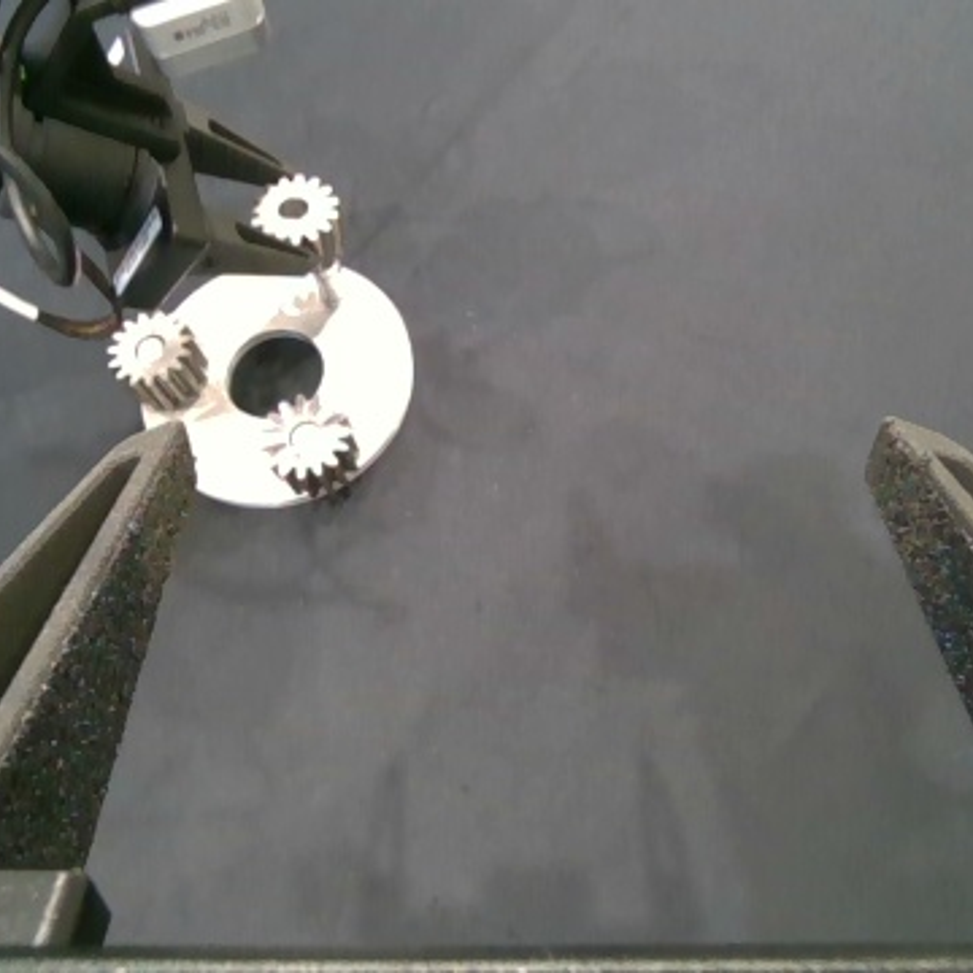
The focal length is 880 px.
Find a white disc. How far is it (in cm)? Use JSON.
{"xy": [241, 312], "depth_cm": 45.2}
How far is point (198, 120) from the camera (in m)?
0.378
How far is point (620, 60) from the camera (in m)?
0.502
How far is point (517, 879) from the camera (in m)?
0.352
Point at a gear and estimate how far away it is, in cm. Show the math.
Position in the image: (158, 360)
Edges: (125, 328), (199, 395)
Size in pixels = sqrt((199 - 125)**2 + (395 - 328)**2) = 100 px
Real size ~ 4.6 cm
Distance = focal length * real size / size in pixels = 880 * 4.6 / 100 = 40.5 cm
